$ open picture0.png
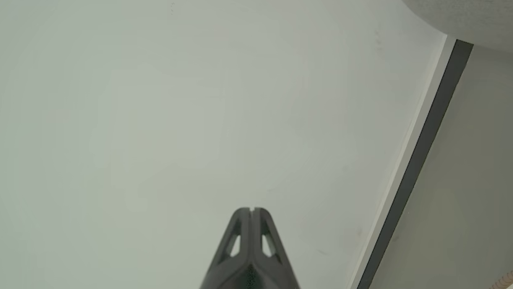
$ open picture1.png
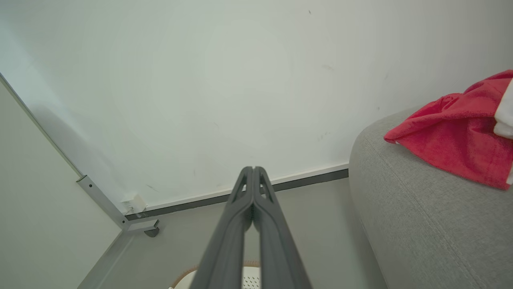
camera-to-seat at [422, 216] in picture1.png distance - 240 millimetres
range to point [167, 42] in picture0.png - 616 millimetres
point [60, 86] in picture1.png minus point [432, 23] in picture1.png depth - 241 millimetres
